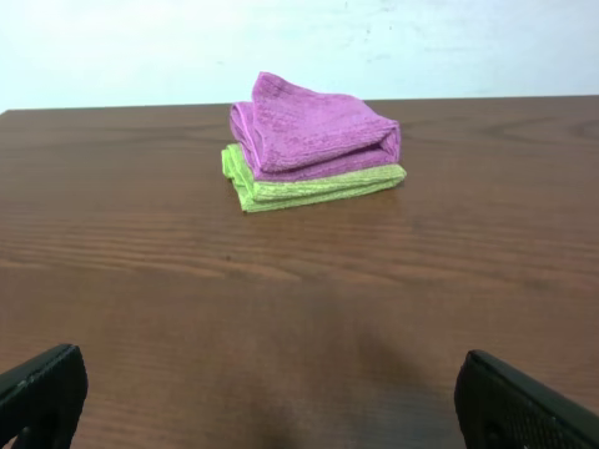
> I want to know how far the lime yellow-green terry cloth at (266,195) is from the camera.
0.370 m
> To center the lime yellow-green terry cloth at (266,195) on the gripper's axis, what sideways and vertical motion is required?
left: 0.001 m, then down: 0.066 m
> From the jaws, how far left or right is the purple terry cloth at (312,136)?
right: 0.041 m
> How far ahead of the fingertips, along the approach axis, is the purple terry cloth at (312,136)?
0.295 m
